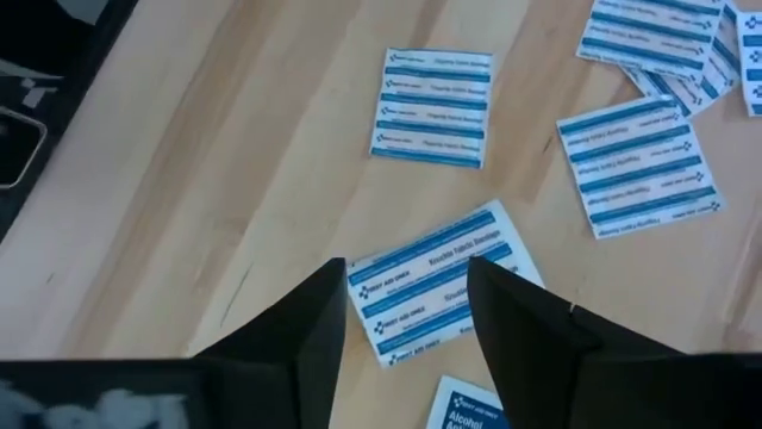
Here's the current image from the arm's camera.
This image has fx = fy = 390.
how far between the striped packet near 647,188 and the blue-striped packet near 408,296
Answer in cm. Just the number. 12.9
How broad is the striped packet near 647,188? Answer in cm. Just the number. 6.2
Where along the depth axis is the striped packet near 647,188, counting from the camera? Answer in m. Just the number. 0.190
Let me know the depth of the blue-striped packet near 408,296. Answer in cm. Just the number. 19.8
